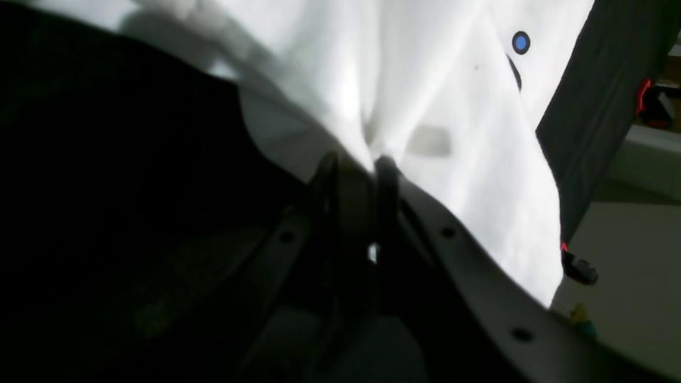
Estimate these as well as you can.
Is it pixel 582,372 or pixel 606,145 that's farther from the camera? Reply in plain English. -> It would be pixel 606,145.
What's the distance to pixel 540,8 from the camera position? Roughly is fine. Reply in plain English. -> Around 7 in.
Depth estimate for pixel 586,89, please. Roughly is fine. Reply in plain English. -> Around 13 in.
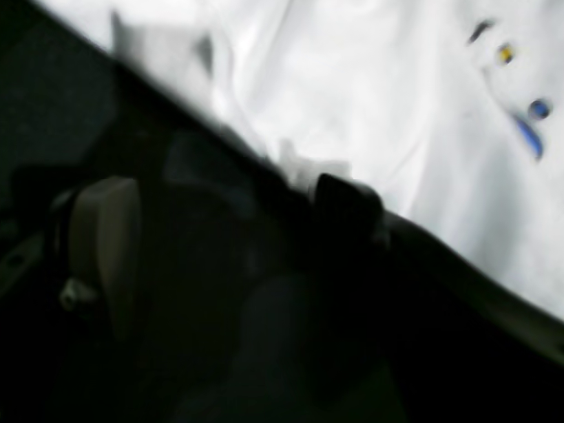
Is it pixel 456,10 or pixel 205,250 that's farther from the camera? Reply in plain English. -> It would be pixel 456,10.
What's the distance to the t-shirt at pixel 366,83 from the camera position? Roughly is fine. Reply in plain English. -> Around 7 in.
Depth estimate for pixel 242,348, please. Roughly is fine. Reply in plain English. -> Around 7 in.
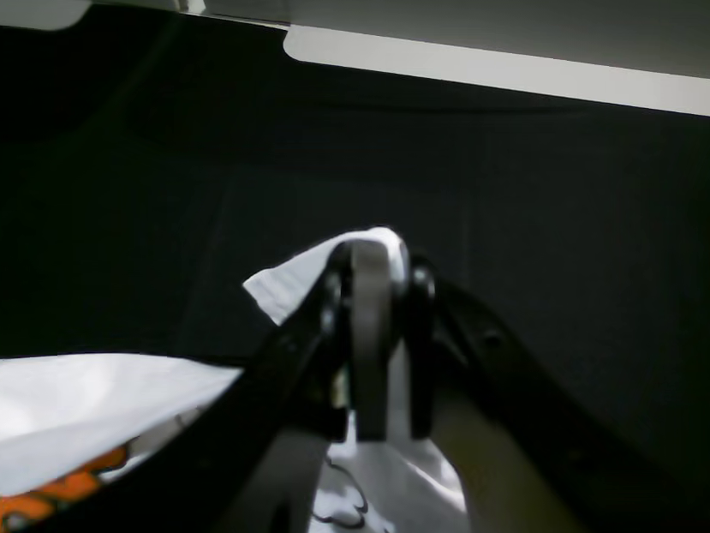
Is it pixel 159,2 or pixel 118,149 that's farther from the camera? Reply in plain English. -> It would be pixel 159,2.
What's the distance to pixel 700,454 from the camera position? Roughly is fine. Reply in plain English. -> Around 12 in.
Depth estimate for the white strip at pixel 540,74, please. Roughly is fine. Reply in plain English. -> Around 19 in.
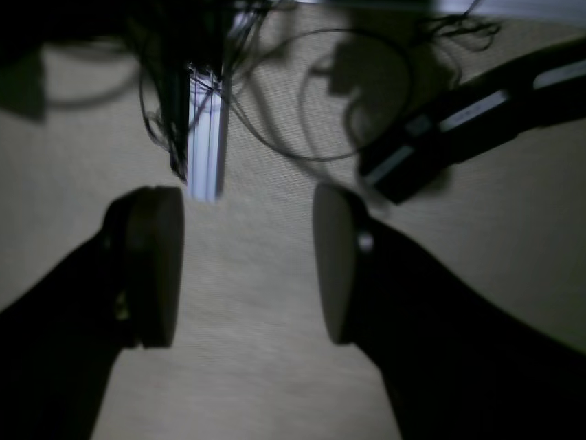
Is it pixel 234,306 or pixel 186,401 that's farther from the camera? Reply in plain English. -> It would be pixel 186,401.
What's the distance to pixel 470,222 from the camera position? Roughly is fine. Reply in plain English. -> Around 11 in.
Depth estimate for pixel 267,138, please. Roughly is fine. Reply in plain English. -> Around 10 in.
